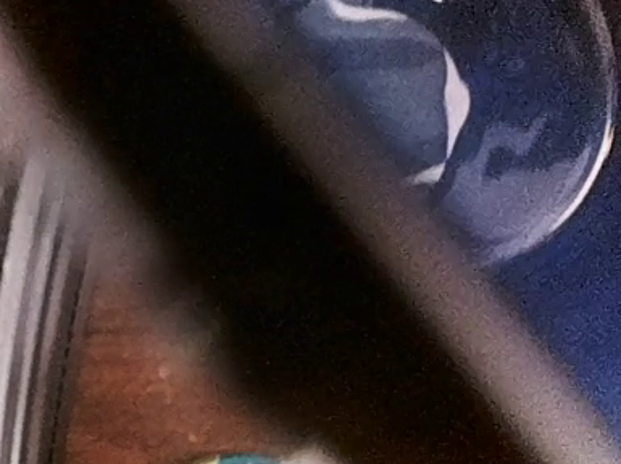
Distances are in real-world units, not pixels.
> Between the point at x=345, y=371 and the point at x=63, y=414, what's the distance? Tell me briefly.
Around 49mm.
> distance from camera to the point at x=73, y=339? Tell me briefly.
Roughly 85mm.
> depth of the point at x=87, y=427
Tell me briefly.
87mm from the camera.
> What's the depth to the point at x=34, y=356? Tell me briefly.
58mm or so.
